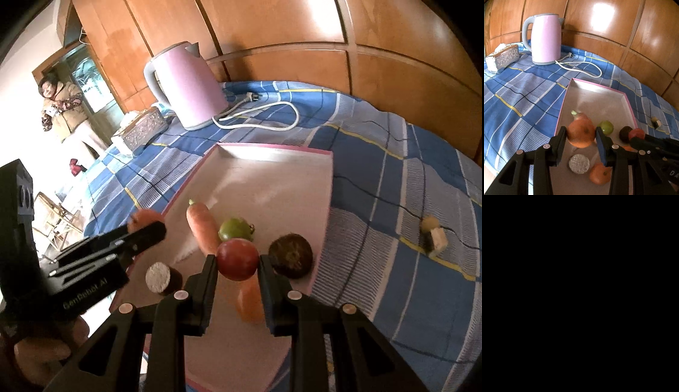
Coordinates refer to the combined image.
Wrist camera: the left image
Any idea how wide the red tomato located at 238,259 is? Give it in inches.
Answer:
1.0 inches.
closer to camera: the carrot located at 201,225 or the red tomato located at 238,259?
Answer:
The red tomato.
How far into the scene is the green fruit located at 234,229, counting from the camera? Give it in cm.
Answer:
18.4 centimetres.
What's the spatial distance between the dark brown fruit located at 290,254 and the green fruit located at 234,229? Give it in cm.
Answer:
6.0 centimetres.
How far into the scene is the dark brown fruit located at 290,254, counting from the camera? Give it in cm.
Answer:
15.8 centimetres.
